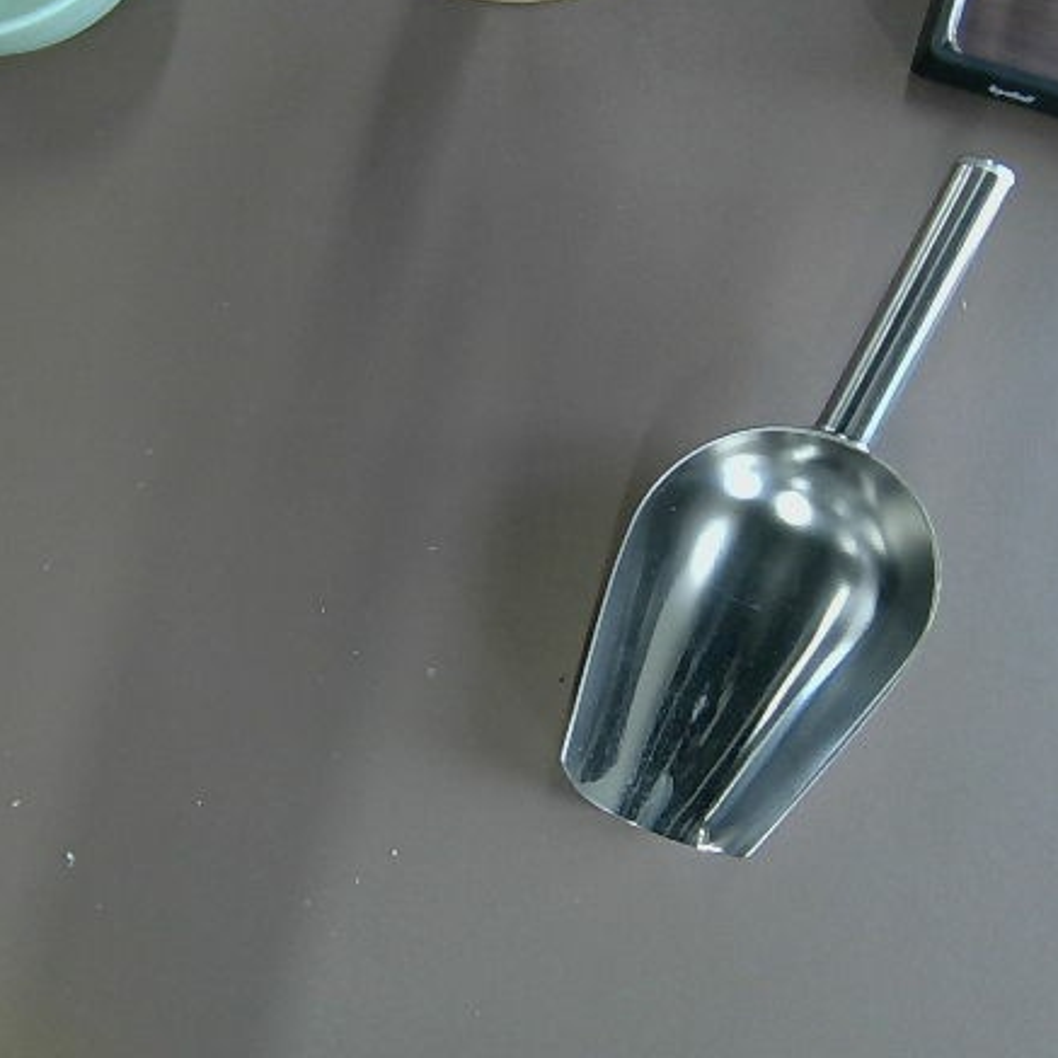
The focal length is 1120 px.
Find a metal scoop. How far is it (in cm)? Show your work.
Pixel: (766, 611)
Edge pixels: (725, 439), (937, 570)
Apparent size = sqrt((937 - 725)^2 + (570 - 439)^2) = 249 px
Actual size: about 7.5 cm
Distance from the camera = focal length * actual size / apparent size = 1120 * 7.5 / 249 = 33.7 cm
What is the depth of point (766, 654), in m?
0.36
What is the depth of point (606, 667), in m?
0.37
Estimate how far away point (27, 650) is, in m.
0.39
